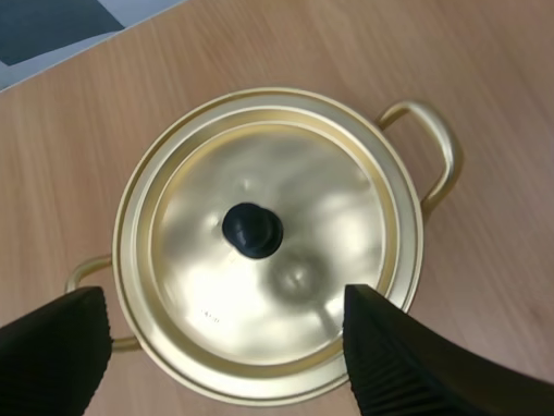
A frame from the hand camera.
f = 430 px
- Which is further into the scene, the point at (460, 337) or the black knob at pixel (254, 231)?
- the point at (460, 337)
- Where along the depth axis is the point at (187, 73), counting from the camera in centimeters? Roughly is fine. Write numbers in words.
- thirty-six centimetres
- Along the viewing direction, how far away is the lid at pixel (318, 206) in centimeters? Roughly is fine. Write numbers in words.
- twenty-three centimetres
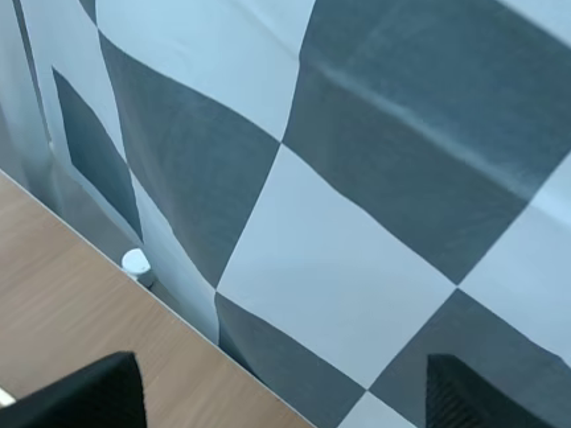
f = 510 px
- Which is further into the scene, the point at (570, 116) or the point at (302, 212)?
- the point at (302, 212)
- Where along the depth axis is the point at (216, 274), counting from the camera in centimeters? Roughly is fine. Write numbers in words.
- forty-six centimetres
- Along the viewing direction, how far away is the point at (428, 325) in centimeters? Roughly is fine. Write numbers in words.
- thirty-four centimetres
